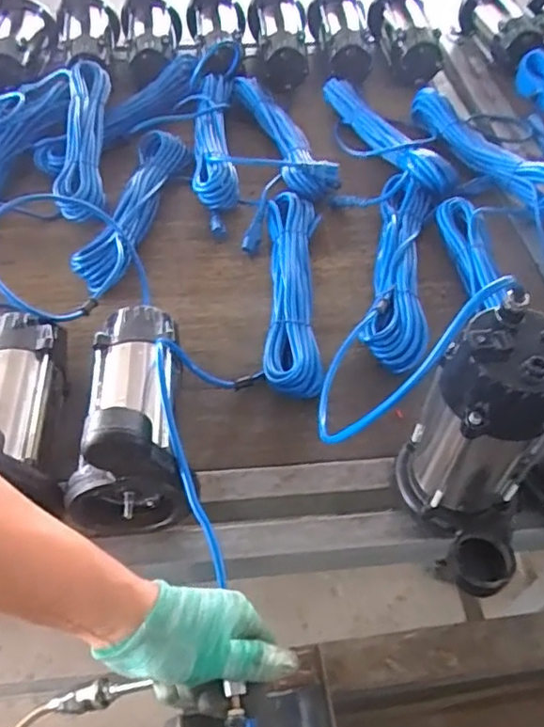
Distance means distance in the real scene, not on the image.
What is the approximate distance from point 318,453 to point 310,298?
20.8cm

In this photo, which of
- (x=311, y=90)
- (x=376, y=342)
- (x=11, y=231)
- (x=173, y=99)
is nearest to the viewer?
(x=376, y=342)

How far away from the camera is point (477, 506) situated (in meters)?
0.567

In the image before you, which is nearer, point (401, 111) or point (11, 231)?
point (11, 231)

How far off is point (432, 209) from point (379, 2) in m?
0.577

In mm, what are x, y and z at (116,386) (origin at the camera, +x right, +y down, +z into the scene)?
(-162, 23, 616)

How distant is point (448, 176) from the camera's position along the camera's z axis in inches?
34.74

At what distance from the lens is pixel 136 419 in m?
0.482

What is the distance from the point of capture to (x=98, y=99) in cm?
94.2

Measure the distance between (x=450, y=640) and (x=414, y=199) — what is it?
58.2 centimetres

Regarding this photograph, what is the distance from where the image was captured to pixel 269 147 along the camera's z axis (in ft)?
3.411

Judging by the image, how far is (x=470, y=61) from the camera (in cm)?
115.0

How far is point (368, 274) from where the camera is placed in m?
0.814

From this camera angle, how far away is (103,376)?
616 millimetres

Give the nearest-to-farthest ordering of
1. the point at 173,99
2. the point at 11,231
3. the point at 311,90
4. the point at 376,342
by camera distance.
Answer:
the point at 376,342
the point at 11,231
the point at 173,99
the point at 311,90

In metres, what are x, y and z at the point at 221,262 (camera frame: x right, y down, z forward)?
(-0.072, -0.143, 0.840)

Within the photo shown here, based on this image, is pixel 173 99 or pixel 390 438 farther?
pixel 173 99

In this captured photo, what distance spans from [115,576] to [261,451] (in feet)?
0.891

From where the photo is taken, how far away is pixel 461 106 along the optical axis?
1.130 metres

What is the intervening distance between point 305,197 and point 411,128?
0.293m

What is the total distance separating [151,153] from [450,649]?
79.2 centimetres

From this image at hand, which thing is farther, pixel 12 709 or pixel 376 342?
pixel 12 709

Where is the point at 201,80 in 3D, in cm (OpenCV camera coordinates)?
(-11.9, -47.8, 99.4)
